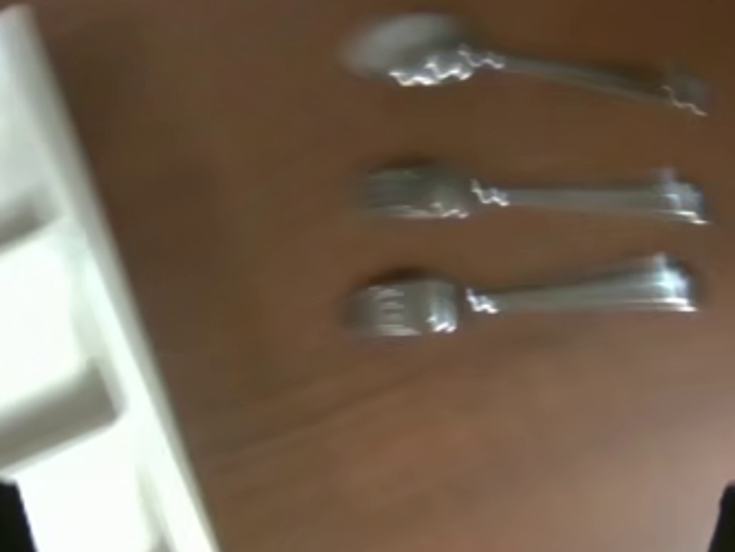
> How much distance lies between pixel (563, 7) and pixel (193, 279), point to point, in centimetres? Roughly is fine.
25cm
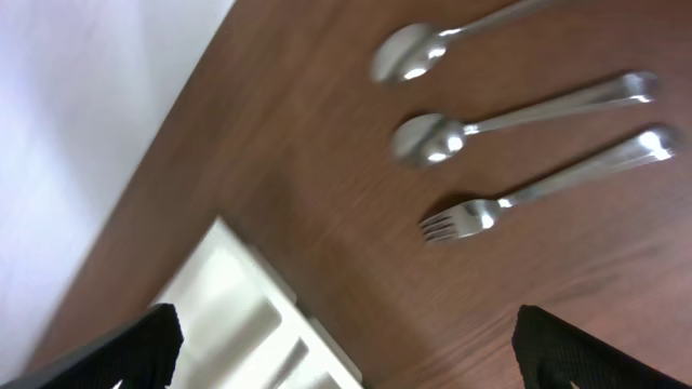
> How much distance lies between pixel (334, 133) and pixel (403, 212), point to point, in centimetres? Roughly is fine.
10cm
